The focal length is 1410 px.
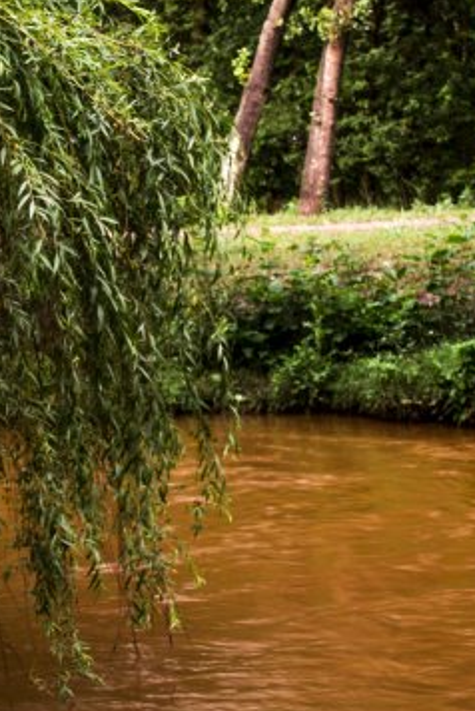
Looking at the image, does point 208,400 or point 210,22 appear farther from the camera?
point 210,22

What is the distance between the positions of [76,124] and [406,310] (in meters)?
11.6

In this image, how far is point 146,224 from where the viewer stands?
620 centimetres

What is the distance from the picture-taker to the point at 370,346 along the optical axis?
56.8 ft

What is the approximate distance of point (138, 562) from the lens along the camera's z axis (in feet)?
21.4

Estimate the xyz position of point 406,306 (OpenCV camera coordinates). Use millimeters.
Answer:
(2016, -579, 17214)

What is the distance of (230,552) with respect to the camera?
10.6 metres

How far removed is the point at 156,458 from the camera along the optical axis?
6427 mm

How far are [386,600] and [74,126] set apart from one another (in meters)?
4.52

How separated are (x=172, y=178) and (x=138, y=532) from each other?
5.27 ft

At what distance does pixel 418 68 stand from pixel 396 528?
75.2ft

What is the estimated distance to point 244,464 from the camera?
1410 centimetres

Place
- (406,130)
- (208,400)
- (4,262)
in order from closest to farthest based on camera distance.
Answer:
(4,262) < (208,400) < (406,130)

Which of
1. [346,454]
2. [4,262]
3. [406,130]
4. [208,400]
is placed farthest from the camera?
[406,130]

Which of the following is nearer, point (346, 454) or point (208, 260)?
point (208, 260)

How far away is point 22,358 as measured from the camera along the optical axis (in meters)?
5.86

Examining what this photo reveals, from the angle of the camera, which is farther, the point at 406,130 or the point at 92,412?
the point at 406,130

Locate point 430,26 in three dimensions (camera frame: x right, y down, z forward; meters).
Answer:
(4.40, -7.53, 33.32)

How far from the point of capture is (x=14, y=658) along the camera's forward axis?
26.4 ft

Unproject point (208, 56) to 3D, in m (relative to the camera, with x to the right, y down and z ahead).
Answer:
(-0.66, -6.62, 31.84)

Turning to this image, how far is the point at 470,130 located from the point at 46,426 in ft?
89.6

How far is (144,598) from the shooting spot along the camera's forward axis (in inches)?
263

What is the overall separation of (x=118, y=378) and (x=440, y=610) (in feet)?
12.5
